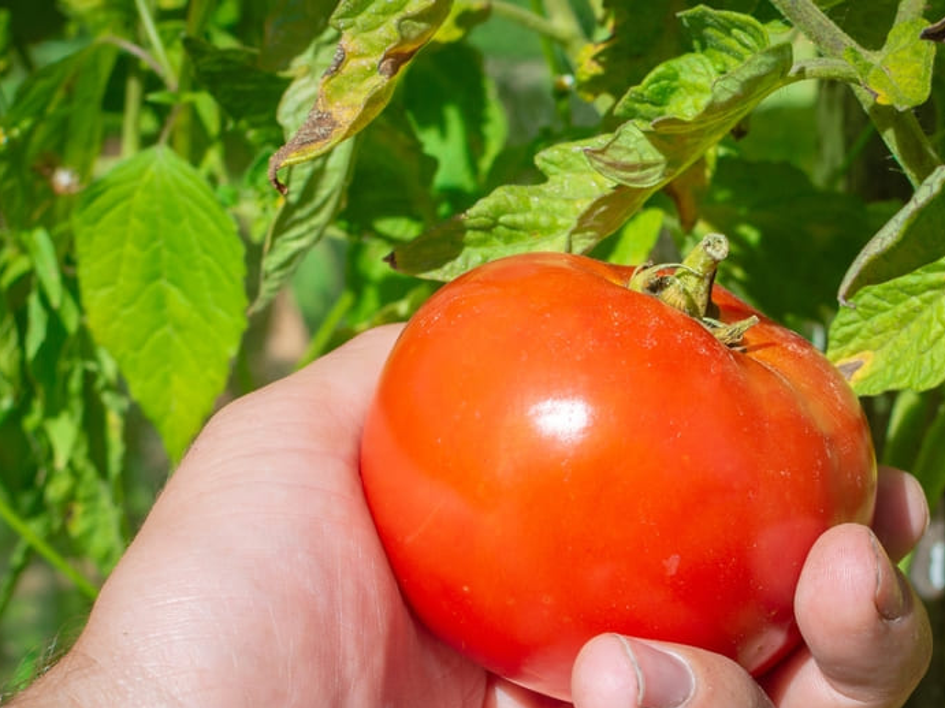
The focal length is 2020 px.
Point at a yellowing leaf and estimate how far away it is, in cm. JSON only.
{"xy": [617, 155], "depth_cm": 34.4}
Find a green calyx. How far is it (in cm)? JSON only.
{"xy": [694, 287], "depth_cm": 37.1}
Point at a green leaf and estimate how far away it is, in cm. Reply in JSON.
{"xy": [163, 286], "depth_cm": 46.0}
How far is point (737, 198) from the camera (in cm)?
46.5
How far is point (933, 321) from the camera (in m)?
0.346
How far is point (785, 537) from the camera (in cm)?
35.5
